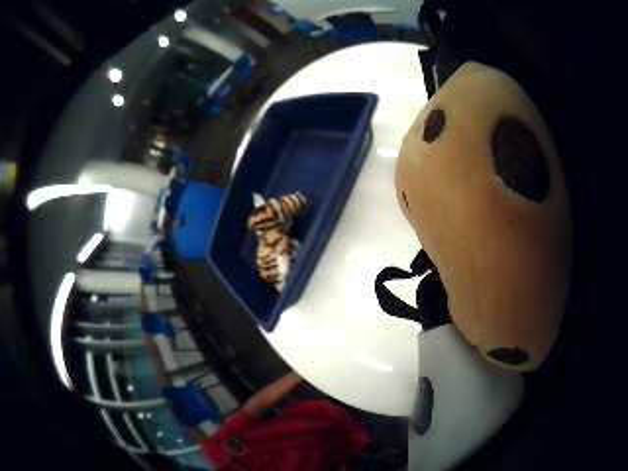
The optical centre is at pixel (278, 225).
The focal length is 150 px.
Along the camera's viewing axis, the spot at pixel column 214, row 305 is 169.0 centimeters out.
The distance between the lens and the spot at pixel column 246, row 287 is 28.1 centimeters.
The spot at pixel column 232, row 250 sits 37.2 centimeters from the camera.
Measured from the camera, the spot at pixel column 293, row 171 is 33.7 centimeters away.
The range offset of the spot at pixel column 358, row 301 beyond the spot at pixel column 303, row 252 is 3.2 centimeters.
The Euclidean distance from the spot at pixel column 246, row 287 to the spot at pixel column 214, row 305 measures 182.2 centimeters.
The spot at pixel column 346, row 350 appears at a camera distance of 21.1 centimeters.
